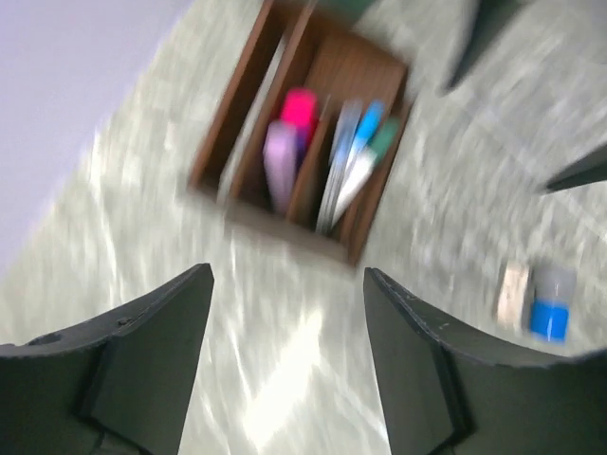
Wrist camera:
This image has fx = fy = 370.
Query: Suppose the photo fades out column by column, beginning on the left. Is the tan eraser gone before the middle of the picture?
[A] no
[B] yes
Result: [A] no
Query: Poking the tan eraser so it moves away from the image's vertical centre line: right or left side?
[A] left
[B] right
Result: [A] left
